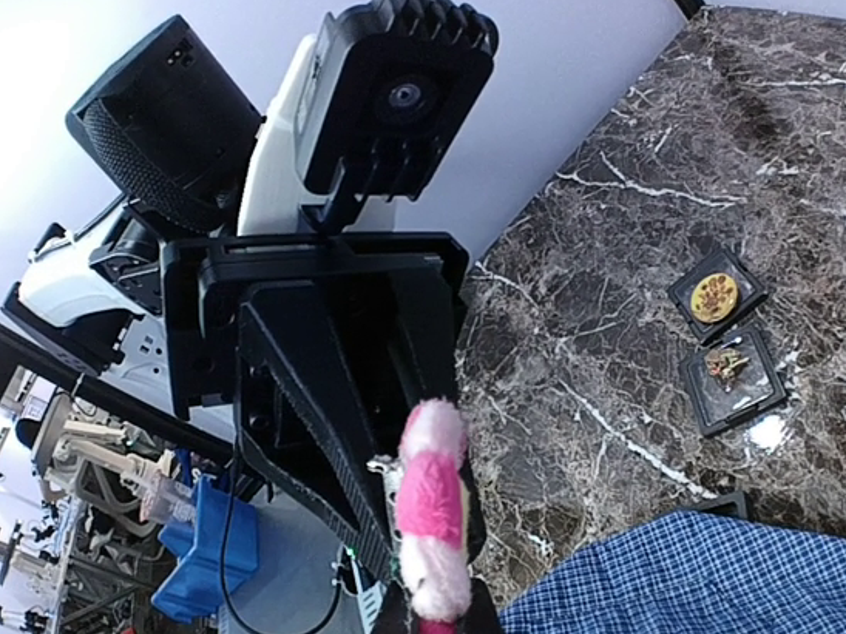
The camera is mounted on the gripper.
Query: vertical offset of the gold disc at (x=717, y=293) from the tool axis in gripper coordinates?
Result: 50 mm down
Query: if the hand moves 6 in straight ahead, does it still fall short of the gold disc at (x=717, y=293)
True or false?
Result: true
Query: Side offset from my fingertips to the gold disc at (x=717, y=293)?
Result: 224 mm to the right
